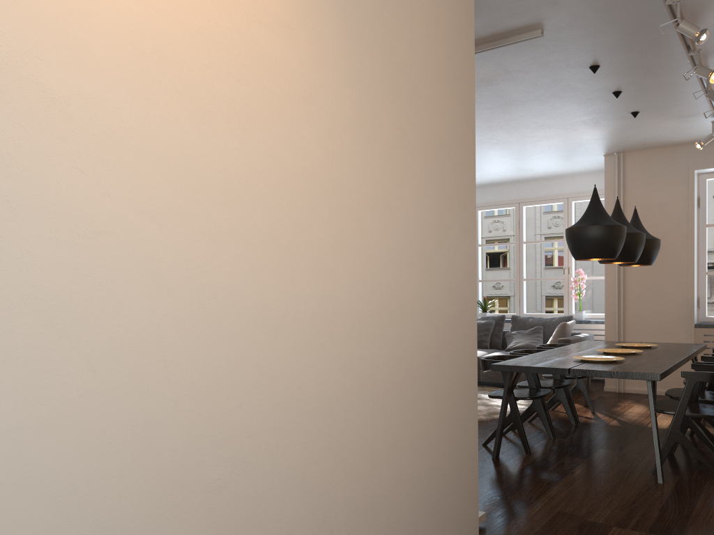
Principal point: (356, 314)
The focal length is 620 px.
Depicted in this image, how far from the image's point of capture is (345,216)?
1.95 metres

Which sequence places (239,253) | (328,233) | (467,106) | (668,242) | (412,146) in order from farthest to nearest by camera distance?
(668,242) > (467,106) > (412,146) > (328,233) > (239,253)

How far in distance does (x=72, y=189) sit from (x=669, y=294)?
22.9 ft

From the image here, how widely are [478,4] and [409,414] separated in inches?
96.1

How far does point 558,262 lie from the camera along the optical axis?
61664 mm

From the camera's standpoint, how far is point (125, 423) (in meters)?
1.31

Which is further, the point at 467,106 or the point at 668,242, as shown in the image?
the point at 668,242

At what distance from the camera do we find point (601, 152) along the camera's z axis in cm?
713

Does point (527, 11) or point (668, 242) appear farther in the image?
point (668, 242)

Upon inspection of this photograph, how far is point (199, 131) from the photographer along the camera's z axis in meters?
1.47

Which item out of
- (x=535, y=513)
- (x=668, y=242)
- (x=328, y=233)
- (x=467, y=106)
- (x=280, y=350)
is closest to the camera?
(x=280, y=350)

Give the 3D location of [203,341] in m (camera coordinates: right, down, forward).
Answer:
(-0.37, 0.07, 1.48)

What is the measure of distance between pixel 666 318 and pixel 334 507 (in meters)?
6.16

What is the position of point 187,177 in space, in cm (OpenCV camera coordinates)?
(-40, -32, 144)

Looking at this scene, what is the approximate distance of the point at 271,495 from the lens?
168cm

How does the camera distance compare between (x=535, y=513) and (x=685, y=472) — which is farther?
(x=685, y=472)

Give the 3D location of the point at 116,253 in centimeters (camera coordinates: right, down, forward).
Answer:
(-50, -13, 129)

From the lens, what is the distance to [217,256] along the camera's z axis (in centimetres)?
152

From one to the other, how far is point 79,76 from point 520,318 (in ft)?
24.9

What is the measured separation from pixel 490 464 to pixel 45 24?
377 centimetres

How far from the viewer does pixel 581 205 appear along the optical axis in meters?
60.3

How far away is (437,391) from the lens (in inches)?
97.2

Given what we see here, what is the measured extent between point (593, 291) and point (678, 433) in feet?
194
